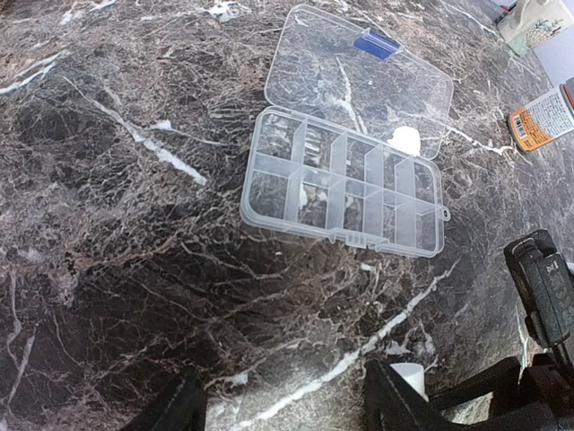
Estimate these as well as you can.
Am I closer to the blue latch or to the bottle at (539, 123)? Reply in plain English.
Looks like the blue latch.
